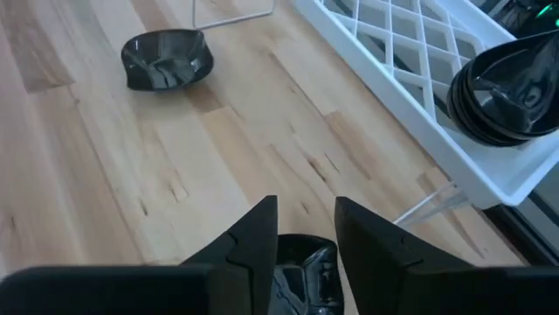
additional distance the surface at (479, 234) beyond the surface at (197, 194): 5.1 centimeters
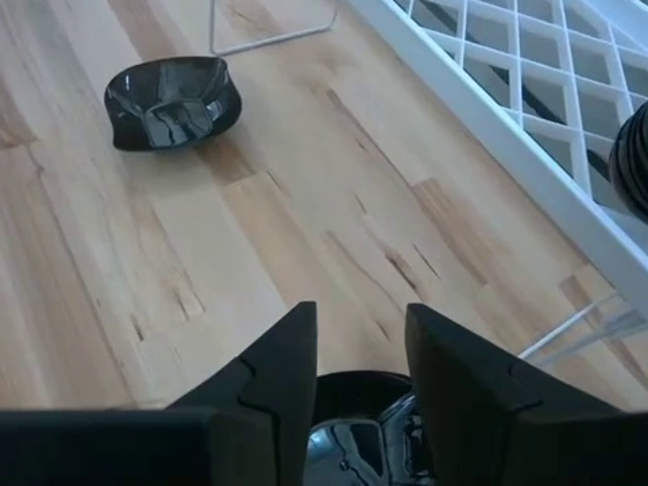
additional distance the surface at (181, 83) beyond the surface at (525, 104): 13.6 centimeters
